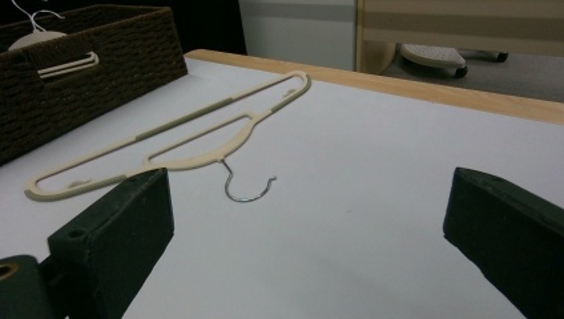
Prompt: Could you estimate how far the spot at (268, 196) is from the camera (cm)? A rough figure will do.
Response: Approx. 28 cm

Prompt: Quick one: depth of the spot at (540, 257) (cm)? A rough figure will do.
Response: Approx. 6 cm

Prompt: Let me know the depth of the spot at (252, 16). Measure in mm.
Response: Approx. 1665 mm

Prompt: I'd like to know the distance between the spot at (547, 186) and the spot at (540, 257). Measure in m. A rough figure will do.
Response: Approx. 0.25 m

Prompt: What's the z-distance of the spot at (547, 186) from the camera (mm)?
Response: Approx. 247 mm

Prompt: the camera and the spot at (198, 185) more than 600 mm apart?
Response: No

